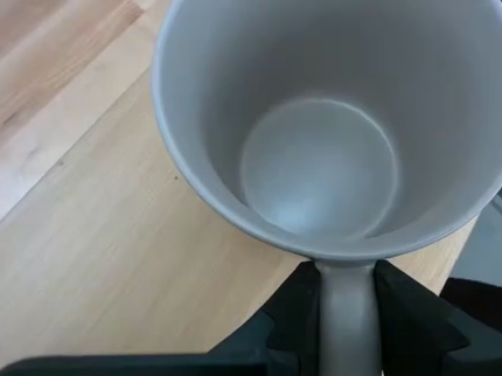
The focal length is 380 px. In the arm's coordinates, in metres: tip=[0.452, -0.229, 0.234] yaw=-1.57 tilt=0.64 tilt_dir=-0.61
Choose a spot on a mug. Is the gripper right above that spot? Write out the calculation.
Mug: pixel (333, 127)
Going straight down, the gripper lands at: (263, 278)
Error right in the picture ≈ 0.008 m
Error up in the picture ≈ 0.055 m
Picture right, in the arm's axes = (cos(yaw), sin(yaw)) = (cos(-1.57), sin(-1.57)) = (0.001, -1.000)
Picture up, in the arm's axes = (-sin(yaw), cos(yaw)) = (1.000, 0.001)
Move = error right × picture right + error up × picture up = 0.008 × (0.001, -1.000) + 0.055 × (1.000, 0.001) = (0.055, -0.008) m
New position = tip + move = (0.452, -0.229) + (0.055, -0.008) = (0.507, -0.237) m
Length of the move = √(0.055² + (-0.008)²) = 0.056 m
Lined up (within 0.02 m)? 0.056 ≥ 0.02, so no
